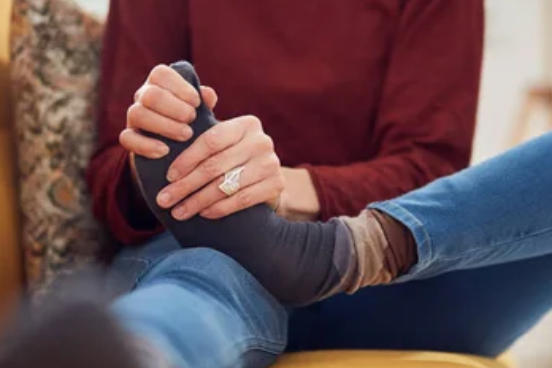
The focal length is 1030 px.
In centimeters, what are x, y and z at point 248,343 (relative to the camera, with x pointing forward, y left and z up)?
(85, 2, -13)

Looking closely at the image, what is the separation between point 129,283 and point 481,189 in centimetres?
36

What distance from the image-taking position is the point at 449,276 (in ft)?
3.54

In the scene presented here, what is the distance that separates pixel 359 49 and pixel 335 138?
4.7 inches

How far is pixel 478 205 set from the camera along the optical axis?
3.19 ft

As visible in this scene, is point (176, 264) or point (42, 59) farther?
point (42, 59)

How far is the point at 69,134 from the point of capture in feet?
3.99

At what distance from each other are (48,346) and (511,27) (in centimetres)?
240

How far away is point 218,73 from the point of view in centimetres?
130

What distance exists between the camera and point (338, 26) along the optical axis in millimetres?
1309

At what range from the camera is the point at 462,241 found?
0.96 m

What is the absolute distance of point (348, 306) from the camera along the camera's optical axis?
110 cm

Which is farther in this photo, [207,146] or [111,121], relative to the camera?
[111,121]

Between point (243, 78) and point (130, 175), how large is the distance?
0.73 ft

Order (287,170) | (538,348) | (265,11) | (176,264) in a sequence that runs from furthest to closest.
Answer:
(538,348) → (265,11) → (287,170) → (176,264)

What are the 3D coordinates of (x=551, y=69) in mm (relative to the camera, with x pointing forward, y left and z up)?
(2620, -710, 296)

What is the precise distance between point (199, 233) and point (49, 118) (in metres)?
0.35

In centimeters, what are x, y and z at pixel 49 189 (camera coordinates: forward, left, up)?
(120, 26, -1)

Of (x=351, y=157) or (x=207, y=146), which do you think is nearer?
(x=207, y=146)

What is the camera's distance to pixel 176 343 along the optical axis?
69 centimetres

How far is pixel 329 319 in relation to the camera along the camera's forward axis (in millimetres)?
1109

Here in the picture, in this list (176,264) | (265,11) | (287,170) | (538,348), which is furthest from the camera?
(538,348)

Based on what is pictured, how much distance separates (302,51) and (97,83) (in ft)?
0.85
